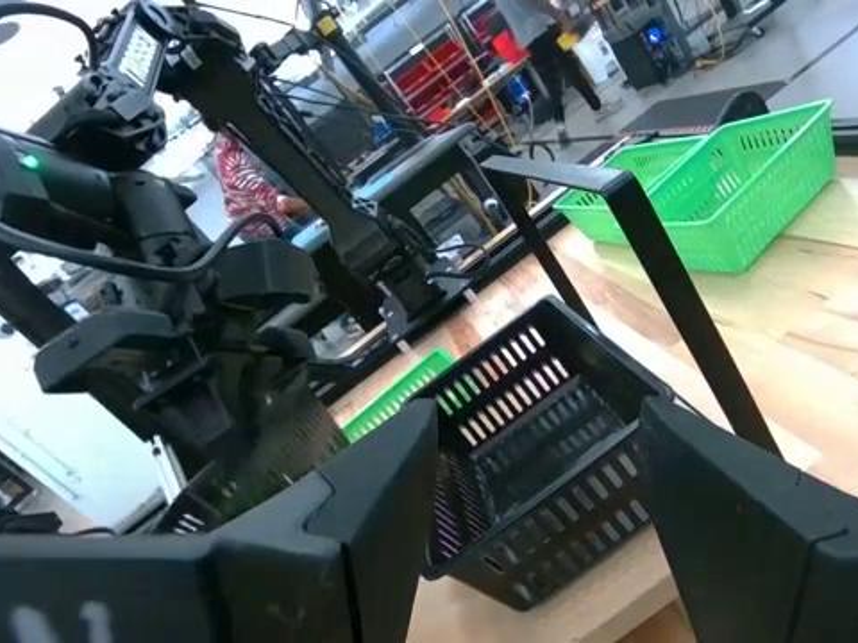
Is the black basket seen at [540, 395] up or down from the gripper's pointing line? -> down
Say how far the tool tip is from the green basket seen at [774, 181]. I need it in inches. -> 16.4 inches
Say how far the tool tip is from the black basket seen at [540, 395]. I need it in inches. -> 10.5 inches
